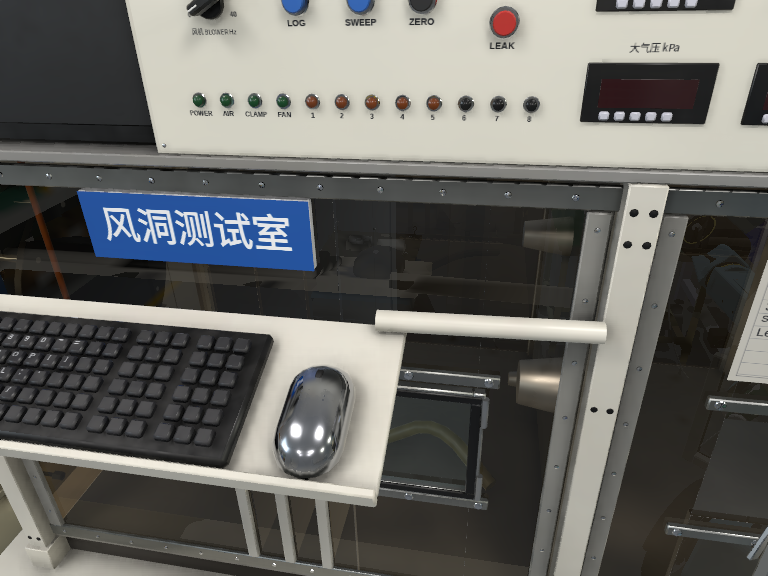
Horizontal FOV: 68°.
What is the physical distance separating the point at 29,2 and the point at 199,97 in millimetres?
186

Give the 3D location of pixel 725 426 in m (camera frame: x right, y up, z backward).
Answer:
(0.672, -0.273, -1.112)

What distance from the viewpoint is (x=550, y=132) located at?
1.564 ft

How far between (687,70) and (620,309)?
213mm

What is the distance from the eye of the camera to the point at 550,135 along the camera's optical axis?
478 millimetres

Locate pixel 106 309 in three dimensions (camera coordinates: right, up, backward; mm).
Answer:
(-306, -24, -624)

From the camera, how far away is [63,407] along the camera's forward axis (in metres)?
0.520

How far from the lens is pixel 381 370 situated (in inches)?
21.28

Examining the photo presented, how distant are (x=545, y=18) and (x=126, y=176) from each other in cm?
42.9

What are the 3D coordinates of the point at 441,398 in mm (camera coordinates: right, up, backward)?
(65, -125, -638)

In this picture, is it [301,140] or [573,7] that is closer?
[573,7]

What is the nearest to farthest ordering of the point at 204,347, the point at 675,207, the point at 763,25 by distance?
1. the point at 763,25
2. the point at 675,207
3. the point at 204,347

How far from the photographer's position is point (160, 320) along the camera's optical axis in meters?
0.607

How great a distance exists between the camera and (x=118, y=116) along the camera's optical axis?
56.3 centimetres

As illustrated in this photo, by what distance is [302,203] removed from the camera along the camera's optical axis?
55.9 centimetres

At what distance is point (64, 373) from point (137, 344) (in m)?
0.069

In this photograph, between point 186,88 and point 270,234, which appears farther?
point 270,234

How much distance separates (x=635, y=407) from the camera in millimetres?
605

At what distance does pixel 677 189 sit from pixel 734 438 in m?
0.814

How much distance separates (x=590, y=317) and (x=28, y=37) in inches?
23.99

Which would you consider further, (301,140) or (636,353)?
(636,353)

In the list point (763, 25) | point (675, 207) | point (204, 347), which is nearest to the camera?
point (763, 25)

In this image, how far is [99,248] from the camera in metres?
0.631
